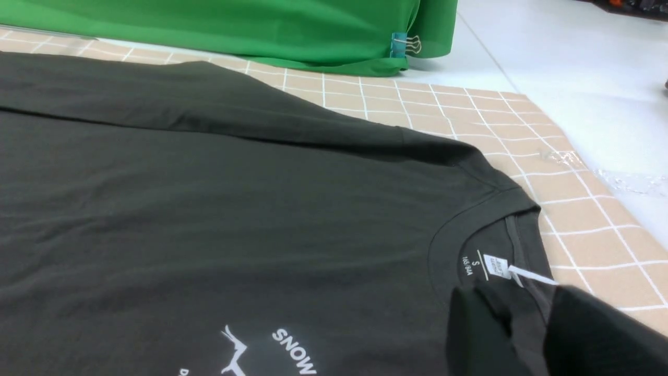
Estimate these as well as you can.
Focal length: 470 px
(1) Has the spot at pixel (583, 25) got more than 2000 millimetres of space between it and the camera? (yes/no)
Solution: no
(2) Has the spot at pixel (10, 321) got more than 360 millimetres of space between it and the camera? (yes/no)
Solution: no
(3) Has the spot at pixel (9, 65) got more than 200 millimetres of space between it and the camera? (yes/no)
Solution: yes
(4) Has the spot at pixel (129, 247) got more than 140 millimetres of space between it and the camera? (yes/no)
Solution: yes
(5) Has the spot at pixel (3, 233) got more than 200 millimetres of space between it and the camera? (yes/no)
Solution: yes
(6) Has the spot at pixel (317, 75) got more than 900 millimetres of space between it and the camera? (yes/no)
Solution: no
